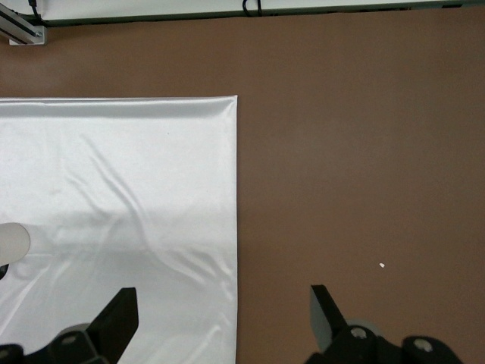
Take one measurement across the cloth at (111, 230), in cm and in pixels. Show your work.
Real size ≈ 46.9 cm
Edge pixels: (27, 230), (236, 230)
Apparent size = 236 - 27 = 209 px
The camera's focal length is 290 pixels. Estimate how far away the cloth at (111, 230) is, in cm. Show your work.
Depth = focal length × real size / apparent size = 290 × 46.9 / 209 = 65.1 cm
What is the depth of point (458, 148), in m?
0.588
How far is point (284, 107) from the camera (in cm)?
61.1
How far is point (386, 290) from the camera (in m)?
0.603
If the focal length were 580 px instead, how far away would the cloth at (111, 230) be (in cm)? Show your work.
Depth = focal length × real size / apparent size = 580 × 46.9 / 209 = 130.2 cm
